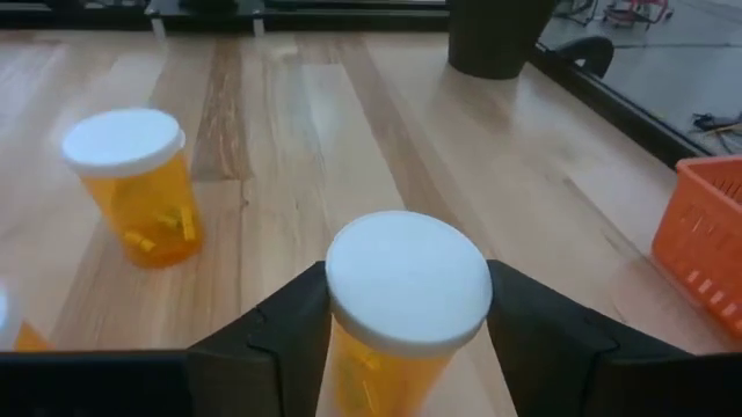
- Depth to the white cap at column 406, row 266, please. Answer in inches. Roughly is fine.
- 4 in
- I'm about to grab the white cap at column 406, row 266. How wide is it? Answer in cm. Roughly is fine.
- 4 cm
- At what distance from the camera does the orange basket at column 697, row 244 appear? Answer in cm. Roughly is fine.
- 19 cm
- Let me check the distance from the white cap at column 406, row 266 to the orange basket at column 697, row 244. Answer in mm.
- 182 mm
